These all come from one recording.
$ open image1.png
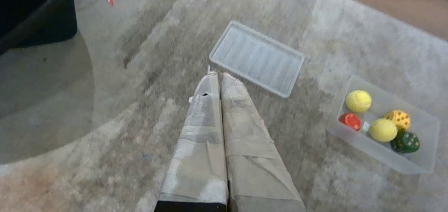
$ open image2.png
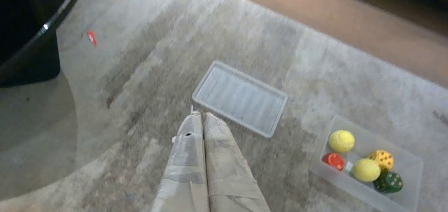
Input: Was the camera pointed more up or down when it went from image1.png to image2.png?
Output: Up.
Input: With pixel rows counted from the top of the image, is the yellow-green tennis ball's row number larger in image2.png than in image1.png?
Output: Yes.
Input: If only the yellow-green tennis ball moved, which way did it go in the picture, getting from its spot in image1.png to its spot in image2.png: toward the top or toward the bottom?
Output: Toward the bottom.
